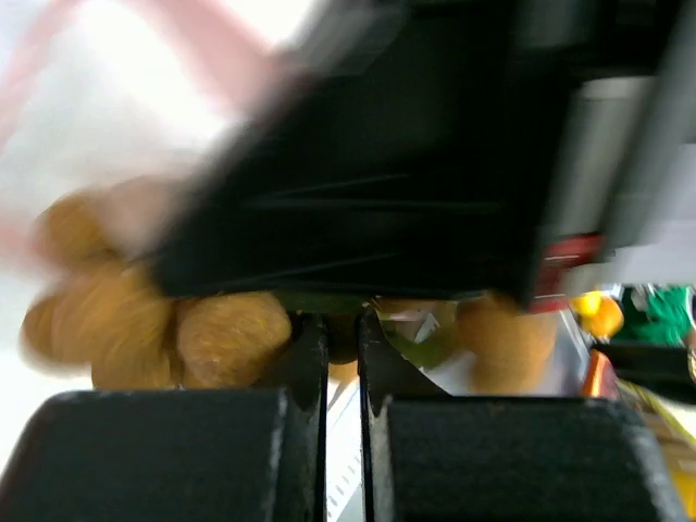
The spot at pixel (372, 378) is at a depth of 85 millimetres.
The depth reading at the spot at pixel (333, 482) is 405 millimetres.
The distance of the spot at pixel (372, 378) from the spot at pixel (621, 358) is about 927 millimetres.
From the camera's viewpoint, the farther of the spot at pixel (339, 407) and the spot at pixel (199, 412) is the spot at pixel (339, 407).
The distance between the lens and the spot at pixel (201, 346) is 105 millimetres.
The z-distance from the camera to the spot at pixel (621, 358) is 823 millimetres.
